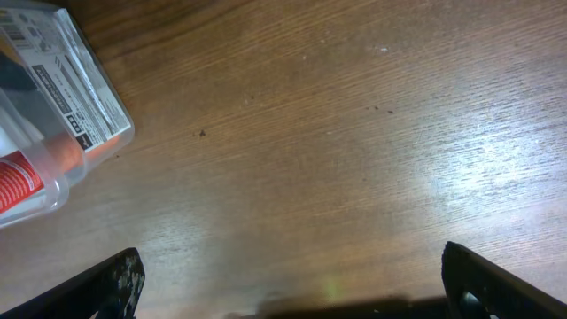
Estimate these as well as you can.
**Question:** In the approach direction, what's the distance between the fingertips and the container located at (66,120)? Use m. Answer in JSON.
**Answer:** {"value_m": 0.100}

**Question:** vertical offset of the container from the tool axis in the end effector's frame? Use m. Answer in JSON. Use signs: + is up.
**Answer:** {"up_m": 0.018}

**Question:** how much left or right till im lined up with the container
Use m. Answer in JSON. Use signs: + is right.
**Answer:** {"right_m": -0.135}

